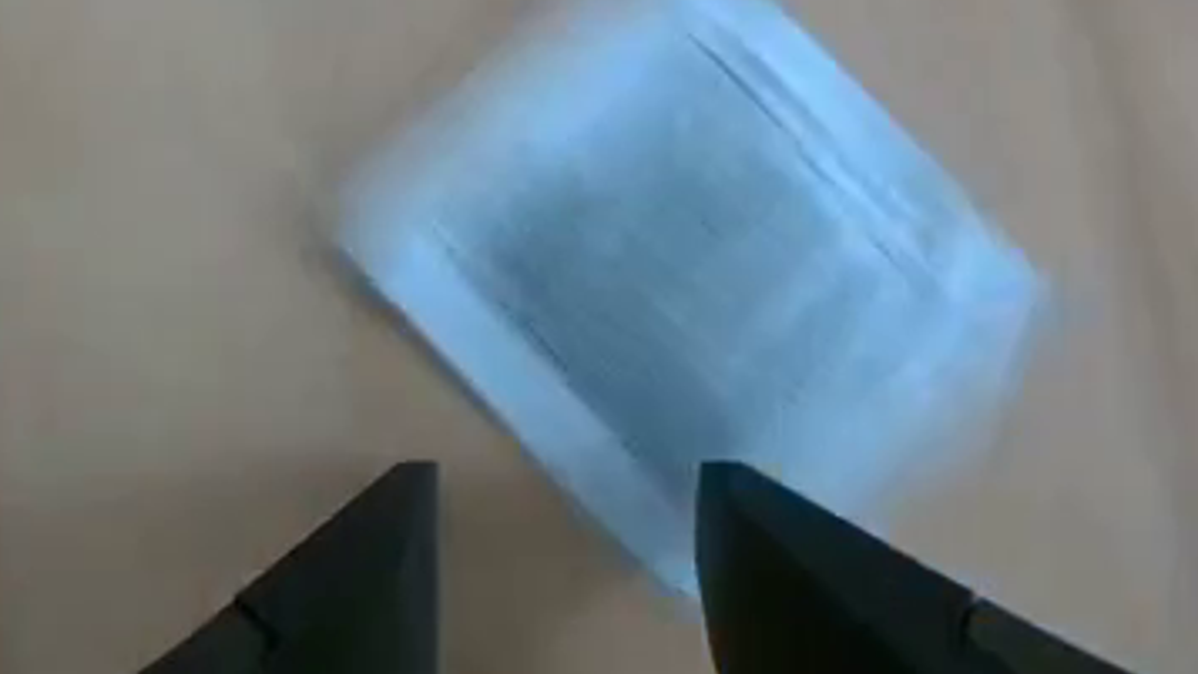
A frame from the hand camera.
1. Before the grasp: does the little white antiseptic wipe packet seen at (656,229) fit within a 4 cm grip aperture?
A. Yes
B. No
B. No
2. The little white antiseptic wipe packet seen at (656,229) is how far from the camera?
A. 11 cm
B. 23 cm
A. 11 cm
